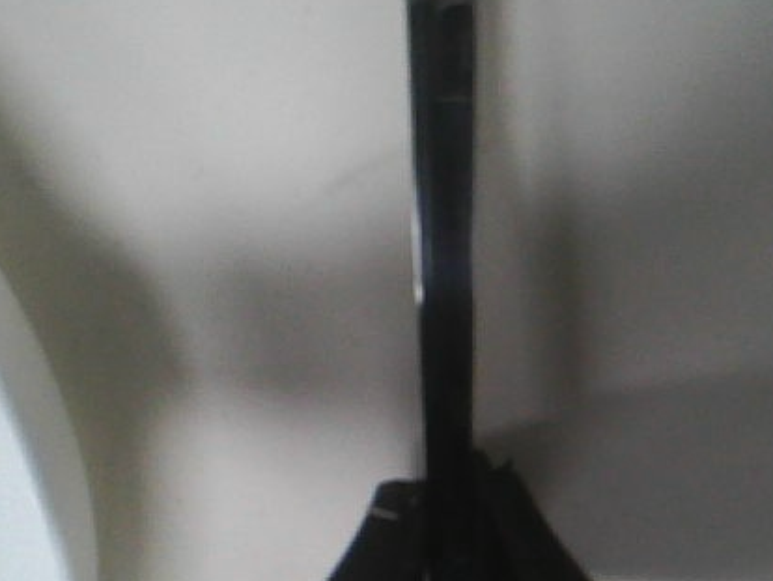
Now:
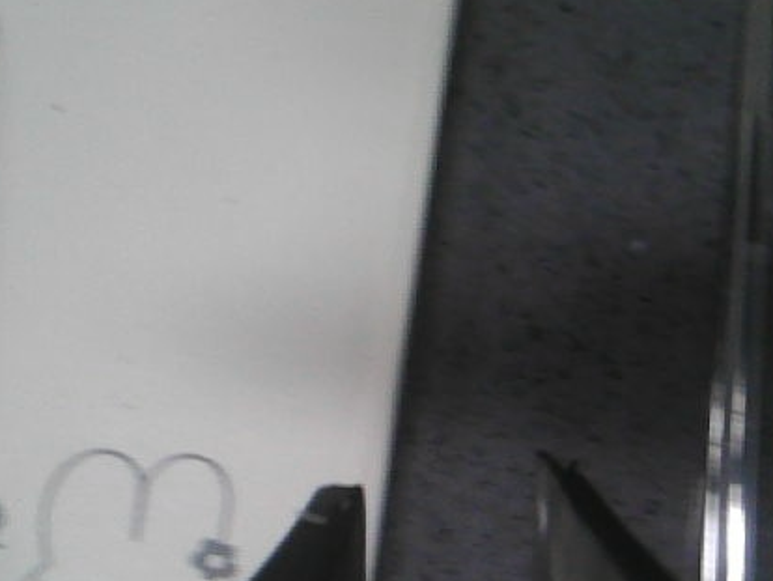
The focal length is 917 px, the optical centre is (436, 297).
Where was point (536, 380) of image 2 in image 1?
out of view
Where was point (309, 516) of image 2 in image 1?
on the gripper
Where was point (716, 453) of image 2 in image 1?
out of view
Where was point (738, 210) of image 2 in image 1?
out of view
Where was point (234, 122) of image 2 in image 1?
out of view
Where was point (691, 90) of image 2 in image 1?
out of view
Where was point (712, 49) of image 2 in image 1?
out of view
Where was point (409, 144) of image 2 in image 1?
out of view
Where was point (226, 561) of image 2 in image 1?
out of view
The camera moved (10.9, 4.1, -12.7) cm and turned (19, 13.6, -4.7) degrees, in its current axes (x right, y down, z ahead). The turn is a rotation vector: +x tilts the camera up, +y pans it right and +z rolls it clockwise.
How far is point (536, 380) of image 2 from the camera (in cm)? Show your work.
In image 1: out of view, so can't triangulate
Depth by eye ~ 24.8 cm
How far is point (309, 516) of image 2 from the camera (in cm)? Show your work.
In image 1: it moves with the camera, so can't triangulate
Depth by eye ~ 10.2 cm
